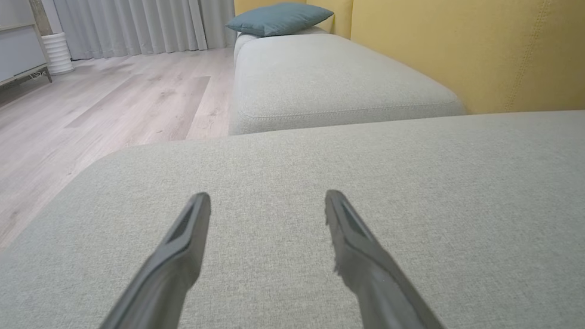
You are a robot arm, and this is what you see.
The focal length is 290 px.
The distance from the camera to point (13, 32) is 7 ft.
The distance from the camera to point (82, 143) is 4 ft.
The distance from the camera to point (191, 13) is 11 ft.
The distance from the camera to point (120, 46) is 11 ft.
